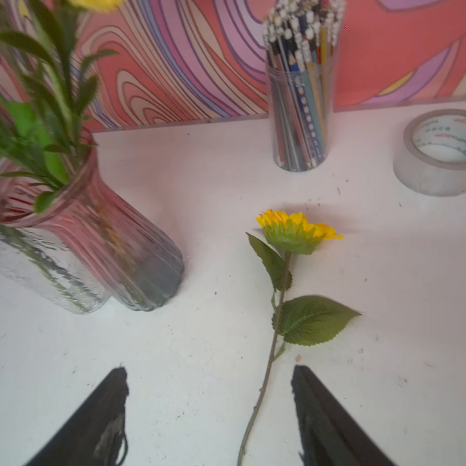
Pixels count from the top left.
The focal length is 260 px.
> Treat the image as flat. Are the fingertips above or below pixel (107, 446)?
The fingertips appear above pixel (107, 446) in the image.
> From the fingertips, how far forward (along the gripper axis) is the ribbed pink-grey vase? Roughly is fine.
Roughly 19 centimeters.
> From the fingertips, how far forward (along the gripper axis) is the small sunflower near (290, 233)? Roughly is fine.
Roughly 21 centimeters.
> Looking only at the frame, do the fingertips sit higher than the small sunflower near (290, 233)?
No.
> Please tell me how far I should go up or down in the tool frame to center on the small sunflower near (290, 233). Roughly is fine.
You'd move 5 centimeters down.
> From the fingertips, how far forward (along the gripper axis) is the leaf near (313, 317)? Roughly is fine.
Roughly 16 centimeters.
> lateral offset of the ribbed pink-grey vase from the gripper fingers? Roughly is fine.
About 9 centimeters to the left.
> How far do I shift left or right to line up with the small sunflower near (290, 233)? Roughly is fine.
Close to 9 centimeters to the right.
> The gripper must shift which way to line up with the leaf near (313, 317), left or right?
Right, that's it.
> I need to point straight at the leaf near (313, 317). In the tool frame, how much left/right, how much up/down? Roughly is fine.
Move 11 centimeters to the right and 12 centimeters down.
